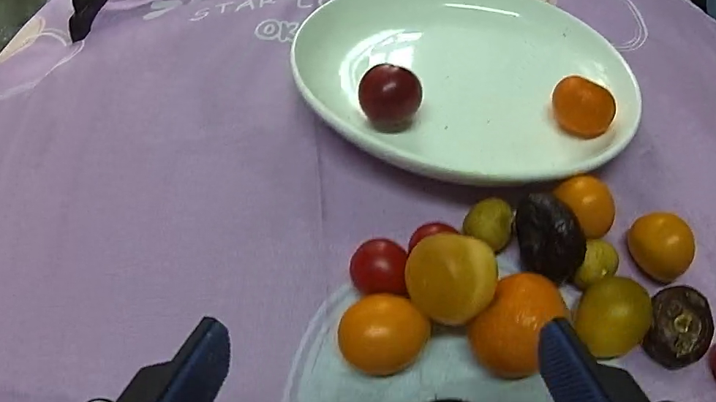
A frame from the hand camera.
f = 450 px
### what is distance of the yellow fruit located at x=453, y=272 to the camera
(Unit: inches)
That's 7 in.

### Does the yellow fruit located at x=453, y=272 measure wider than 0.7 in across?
yep

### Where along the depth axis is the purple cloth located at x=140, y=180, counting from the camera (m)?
Its depth is about 0.26 m.

